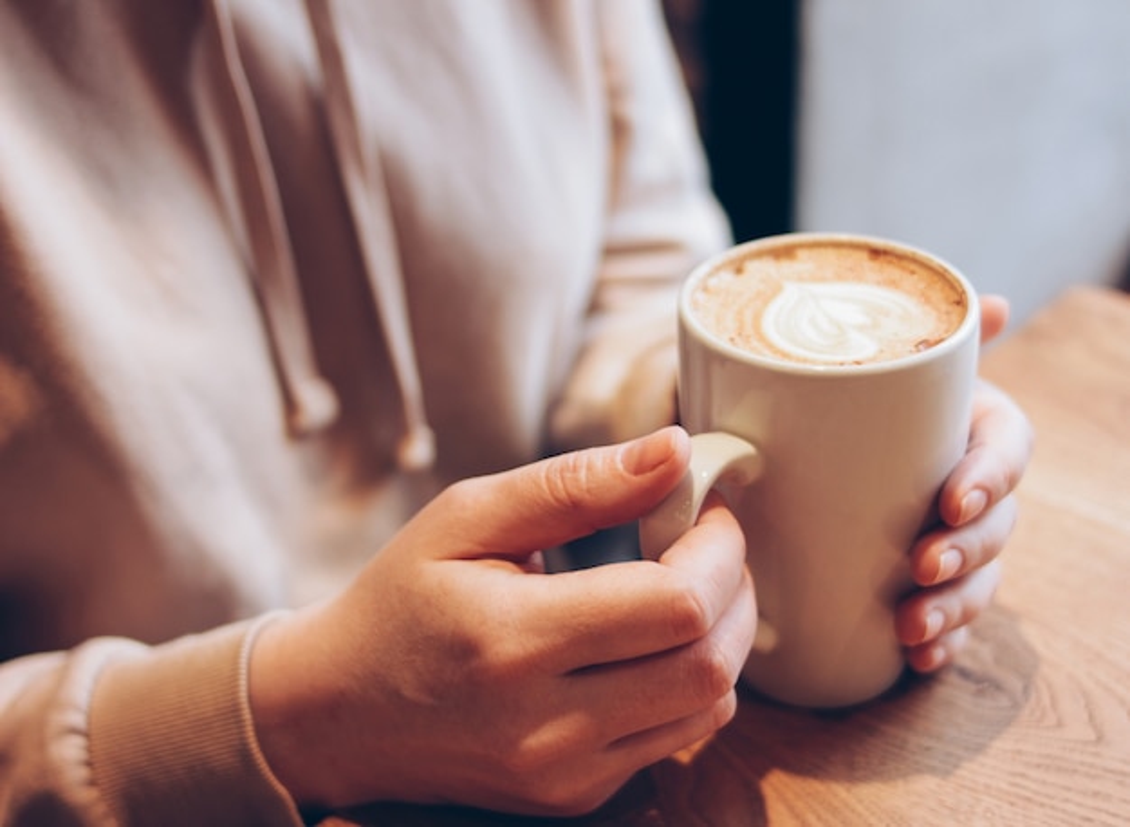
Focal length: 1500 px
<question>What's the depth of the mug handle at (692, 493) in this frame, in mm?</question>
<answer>Approximately 407 millimeters.</answer>
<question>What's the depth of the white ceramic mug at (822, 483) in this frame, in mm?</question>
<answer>Approximately 413 millimeters.</answer>
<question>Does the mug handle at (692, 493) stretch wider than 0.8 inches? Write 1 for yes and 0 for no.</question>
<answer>1</answer>
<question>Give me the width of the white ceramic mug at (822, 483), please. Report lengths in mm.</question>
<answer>About 82 millimeters, judging by the image.</answer>
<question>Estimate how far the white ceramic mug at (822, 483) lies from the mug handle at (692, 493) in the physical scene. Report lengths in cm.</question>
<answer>Around 3.7 centimeters.</answer>
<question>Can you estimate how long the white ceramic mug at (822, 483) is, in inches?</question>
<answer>Maybe 5.2 inches.</answer>
